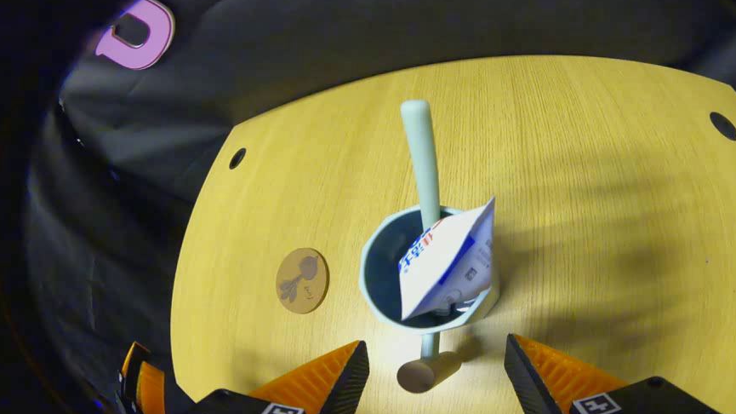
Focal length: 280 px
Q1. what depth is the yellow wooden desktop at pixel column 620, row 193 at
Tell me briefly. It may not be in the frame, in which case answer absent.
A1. 6.7 in.

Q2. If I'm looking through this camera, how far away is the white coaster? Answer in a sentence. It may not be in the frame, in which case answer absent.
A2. absent

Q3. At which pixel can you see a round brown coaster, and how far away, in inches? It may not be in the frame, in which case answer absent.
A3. column 303, row 281, 11.7 in

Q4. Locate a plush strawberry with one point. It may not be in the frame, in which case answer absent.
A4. absent

